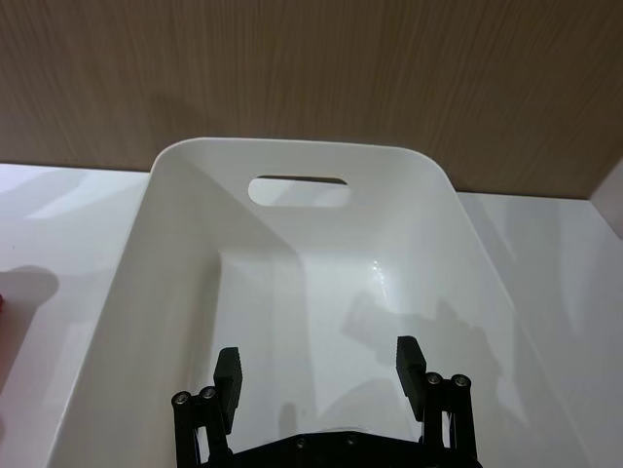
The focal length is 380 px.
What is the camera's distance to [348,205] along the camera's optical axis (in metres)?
0.31

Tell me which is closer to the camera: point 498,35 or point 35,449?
point 35,449

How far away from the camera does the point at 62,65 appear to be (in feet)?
1.10

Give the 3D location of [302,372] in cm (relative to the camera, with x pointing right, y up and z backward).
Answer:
(-0.6, -10.1, -28.0)

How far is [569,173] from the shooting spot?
430 millimetres

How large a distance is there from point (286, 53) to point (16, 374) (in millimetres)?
319

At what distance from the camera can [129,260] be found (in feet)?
0.64

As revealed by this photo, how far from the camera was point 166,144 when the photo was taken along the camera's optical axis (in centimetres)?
39.7

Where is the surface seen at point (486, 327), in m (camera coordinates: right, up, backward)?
(0.096, -0.050, -0.208)

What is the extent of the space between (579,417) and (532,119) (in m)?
0.27

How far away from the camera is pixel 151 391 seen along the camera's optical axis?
0.701 ft

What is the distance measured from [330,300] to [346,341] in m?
0.04

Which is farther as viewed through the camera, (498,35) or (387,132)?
(387,132)

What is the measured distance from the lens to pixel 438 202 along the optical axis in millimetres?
267

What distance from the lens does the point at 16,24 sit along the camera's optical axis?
31.0cm

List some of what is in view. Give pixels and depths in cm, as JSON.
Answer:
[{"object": "white box", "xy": [292, 145], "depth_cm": 27.0}]

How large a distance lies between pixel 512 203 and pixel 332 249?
24.4 cm

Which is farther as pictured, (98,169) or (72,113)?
(98,169)
